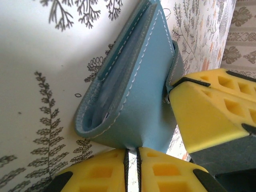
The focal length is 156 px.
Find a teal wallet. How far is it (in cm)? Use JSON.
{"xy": [136, 92], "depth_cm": 6.9}
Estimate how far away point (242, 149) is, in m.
0.077
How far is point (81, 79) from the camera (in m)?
0.063
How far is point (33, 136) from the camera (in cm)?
5.2
